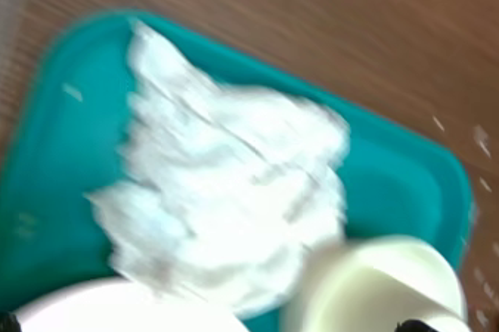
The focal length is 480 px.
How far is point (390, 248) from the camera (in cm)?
27.1
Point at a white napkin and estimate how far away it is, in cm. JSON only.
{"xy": [219, 213], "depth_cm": 26.0}
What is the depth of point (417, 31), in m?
0.336
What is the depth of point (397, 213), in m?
0.336
